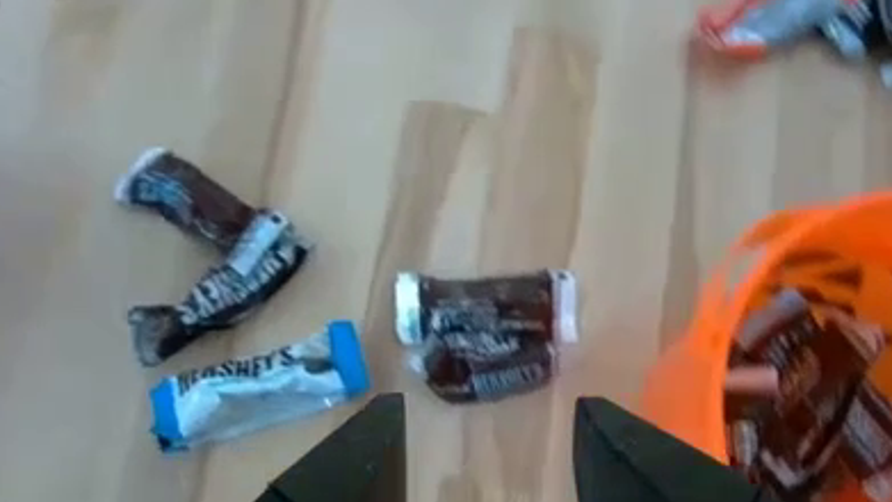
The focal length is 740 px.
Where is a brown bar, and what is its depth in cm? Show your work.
Position in the image: (482, 316)
Endpoints: (398, 309), (576, 306)
Apparent span = sqrt((576 - 398)^2 + (309 - 306)^2) = 178 px
True span ≈ 7.9 cm
Depth = focal length * true span / apparent span = 740 * 7.9 / 178 = 32.8 cm
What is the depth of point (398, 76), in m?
0.345
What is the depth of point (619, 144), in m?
0.347
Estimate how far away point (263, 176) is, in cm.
33.2
